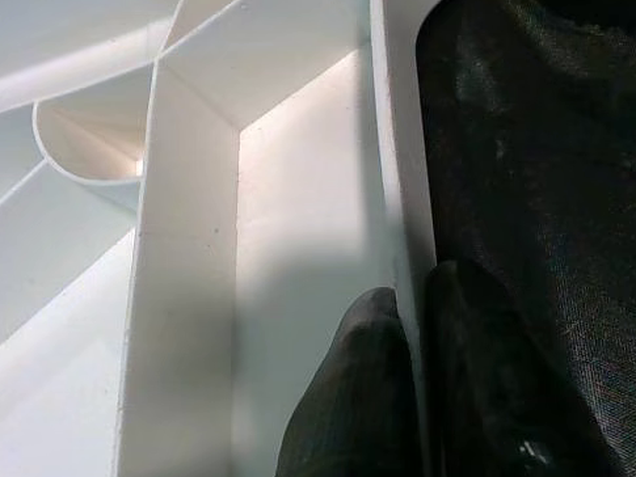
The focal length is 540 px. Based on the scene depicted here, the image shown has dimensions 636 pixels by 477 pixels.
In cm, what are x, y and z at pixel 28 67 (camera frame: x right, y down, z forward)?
(-12.0, -7.1, 22.9)

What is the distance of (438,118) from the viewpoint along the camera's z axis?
13.6 centimetres

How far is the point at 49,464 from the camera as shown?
156 mm

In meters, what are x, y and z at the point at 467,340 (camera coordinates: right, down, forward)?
(0.020, 0.014, 0.069)

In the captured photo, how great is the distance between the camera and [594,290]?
99 millimetres

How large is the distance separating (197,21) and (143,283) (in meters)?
0.082

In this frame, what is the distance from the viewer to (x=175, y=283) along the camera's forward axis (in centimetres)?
12.4

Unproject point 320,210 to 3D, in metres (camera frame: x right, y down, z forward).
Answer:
(0.001, -0.007, 0.135)

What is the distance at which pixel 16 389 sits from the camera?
6.77 inches

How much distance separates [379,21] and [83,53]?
165mm

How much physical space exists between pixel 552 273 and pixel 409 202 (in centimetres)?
3.7

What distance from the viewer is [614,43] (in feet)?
0.376

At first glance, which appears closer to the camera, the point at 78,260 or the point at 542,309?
the point at 542,309

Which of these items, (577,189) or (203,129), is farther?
(203,129)

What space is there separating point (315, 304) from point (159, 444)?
0.044m

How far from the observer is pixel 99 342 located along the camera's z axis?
0.544 ft

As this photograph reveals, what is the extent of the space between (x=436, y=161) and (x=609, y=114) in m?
0.041

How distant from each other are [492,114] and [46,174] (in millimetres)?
123

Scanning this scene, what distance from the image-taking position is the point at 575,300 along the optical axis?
100 mm

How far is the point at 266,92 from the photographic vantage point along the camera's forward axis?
153 millimetres
